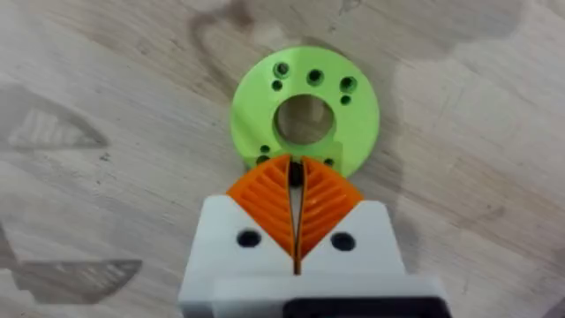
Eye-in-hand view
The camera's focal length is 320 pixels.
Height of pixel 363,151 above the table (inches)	0.8
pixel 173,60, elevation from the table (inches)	0.0
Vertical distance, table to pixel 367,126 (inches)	0.8
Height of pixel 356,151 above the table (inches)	0.8
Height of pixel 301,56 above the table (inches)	0.8
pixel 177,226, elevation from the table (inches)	0.0
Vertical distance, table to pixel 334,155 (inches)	0.8
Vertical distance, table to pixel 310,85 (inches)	0.8
